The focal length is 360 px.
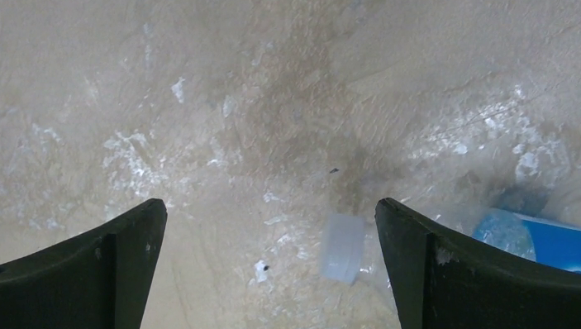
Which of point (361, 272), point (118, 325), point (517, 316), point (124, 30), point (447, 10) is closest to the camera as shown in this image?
point (517, 316)

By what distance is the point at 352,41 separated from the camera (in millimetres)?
166

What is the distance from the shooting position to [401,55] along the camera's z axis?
16.6 centimetres

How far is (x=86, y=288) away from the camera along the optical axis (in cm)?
8.5

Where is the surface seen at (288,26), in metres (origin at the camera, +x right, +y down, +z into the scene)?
(-0.001, -0.065, 0.167)

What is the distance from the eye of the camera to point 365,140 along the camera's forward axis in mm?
182

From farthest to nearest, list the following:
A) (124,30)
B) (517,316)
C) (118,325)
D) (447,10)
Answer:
(124,30) → (447,10) → (118,325) → (517,316)

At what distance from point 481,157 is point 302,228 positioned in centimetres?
9.9

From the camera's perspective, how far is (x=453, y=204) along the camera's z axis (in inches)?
7.40

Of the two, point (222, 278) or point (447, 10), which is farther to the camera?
point (222, 278)

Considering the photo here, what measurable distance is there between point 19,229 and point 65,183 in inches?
2.35

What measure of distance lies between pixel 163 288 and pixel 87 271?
6.51 inches

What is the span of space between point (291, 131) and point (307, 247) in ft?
0.231

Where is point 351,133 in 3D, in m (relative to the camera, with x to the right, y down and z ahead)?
(0.030, -0.016, 0.182)

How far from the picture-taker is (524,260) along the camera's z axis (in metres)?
0.086

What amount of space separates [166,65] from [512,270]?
169 mm

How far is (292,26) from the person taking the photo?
0.167 metres

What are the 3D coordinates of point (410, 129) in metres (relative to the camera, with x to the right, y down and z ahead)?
(0.058, -0.017, 0.177)

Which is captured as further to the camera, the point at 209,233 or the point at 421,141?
the point at 209,233

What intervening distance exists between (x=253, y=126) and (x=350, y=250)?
0.090 metres

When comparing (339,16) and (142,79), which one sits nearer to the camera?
(339,16)

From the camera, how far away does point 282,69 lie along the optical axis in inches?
6.89

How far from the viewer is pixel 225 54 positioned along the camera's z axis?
0.577ft
